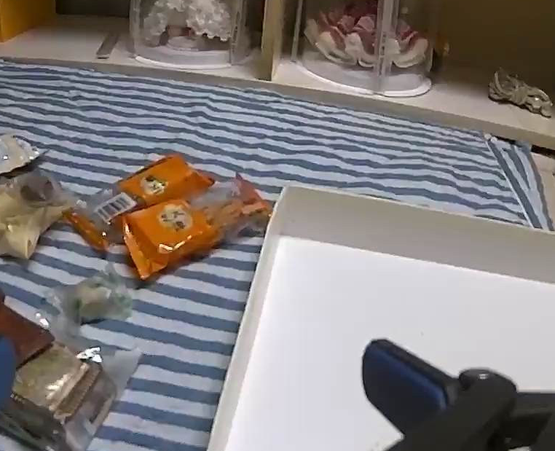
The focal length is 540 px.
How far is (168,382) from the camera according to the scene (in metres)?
0.342

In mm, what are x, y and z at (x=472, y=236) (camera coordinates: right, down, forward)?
(169, 10, 447)

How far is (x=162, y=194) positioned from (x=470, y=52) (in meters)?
0.650

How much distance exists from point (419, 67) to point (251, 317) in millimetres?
496

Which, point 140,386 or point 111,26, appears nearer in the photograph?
point 140,386

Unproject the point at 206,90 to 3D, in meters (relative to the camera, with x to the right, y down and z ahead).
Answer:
(-0.085, -0.165, 0.646)

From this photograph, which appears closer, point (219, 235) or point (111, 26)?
point (219, 235)

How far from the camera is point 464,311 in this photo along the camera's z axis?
421 millimetres

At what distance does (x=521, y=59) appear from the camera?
0.850 metres

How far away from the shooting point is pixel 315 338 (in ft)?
1.262

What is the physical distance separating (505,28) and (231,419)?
31.54 inches

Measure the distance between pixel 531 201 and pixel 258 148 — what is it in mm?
304

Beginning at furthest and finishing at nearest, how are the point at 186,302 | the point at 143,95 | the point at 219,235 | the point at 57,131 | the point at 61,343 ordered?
the point at 143,95
the point at 57,131
the point at 219,235
the point at 186,302
the point at 61,343

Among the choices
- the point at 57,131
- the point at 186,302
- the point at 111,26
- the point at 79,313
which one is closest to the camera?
the point at 79,313

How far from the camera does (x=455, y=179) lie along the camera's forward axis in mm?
552

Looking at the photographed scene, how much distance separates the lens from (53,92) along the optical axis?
604 millimetres

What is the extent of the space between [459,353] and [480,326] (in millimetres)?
39

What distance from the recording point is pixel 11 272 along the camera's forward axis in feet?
1.250

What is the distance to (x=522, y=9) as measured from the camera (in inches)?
31.60

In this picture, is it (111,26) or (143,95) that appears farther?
(111,26)

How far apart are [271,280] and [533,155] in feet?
1.452

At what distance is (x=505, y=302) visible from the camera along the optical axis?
434 mm

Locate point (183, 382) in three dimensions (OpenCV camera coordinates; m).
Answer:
(-0.061, 0.104, 0.345)
